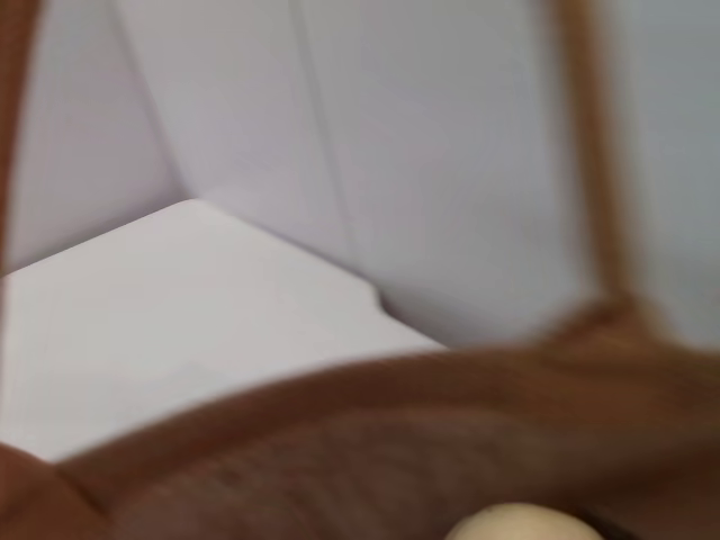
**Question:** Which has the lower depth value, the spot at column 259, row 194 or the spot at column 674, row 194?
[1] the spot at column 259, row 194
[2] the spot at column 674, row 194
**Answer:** 2

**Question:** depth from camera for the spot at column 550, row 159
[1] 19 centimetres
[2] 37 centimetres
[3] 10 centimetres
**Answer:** 2

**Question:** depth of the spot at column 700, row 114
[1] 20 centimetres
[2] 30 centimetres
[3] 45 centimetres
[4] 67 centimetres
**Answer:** 2

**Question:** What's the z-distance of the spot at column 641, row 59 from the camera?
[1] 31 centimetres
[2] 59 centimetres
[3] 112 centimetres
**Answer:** 1

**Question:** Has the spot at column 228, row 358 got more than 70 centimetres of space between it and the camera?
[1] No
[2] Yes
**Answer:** 1

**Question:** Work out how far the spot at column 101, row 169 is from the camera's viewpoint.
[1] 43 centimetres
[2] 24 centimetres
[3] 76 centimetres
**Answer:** 3

